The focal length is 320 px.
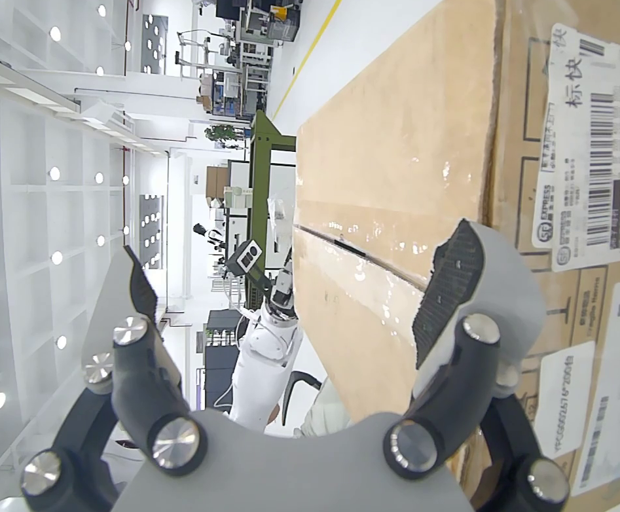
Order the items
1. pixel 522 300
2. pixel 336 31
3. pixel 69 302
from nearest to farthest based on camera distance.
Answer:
pixel 522 300 → pixel 336 31 → pixel 69 302

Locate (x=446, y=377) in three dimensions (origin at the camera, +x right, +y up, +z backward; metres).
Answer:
(0.029, -0.026, -0.069)

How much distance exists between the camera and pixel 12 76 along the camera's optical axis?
3372 mm

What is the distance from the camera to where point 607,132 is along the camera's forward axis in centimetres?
10.3

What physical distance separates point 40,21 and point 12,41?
2.183 feet

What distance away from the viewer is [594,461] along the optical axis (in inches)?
5.45

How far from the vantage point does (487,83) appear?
0.094 m

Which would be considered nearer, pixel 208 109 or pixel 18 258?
pixel 18 258

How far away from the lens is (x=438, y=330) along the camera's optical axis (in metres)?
0.082

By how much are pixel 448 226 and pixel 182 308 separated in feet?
22.877

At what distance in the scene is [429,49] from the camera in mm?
119

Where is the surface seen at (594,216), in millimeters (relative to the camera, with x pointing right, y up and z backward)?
(104, 14, -109)

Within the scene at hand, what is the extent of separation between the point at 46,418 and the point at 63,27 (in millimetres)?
6076

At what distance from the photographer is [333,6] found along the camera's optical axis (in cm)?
229.6

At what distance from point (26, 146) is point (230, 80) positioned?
3191 millimetres

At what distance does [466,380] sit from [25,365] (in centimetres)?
616.5

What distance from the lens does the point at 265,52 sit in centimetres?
438.5

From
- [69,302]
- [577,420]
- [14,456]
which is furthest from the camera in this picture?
[69,302]

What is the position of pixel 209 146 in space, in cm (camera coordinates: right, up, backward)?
(-205.2, 216.3, -602.7)

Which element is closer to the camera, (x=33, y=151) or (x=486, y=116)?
(x=486, y=116)

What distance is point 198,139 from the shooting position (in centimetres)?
600.5

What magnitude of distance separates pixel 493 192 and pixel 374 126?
0.084 metres

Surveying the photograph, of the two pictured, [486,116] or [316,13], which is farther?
[316,13]
